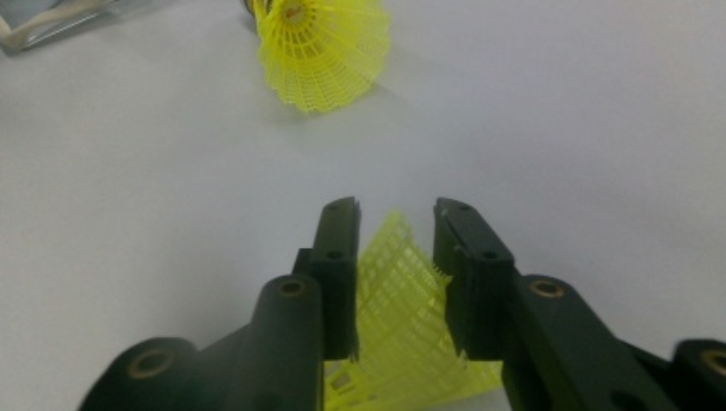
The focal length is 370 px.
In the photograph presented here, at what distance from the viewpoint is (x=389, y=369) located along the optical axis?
0.339 ft

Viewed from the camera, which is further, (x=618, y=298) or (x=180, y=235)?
(x=180, y=235)

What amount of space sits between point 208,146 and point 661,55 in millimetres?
249

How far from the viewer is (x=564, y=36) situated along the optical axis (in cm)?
21.6

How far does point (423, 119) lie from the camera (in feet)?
0.617

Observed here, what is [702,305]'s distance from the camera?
13.4 cm

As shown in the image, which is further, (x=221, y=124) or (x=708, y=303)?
(x=221, y=124)

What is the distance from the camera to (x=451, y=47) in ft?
0.709

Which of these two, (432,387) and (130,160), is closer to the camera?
(432,387)

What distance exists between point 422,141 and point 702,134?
13.2 centimetres

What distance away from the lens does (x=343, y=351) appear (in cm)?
7.9

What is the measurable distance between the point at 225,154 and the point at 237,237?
47mm

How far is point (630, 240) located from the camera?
0.487 feet

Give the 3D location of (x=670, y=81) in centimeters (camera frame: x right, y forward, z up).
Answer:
(16.2, 19.3, 6.5)

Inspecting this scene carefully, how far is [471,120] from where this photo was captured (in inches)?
7.32

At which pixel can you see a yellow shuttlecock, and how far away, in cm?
(410, 322), 9.5 cm

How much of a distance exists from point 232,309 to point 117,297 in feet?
0.155

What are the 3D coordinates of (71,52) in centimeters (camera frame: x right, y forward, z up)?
(-18.1, 23.0, 9.6)
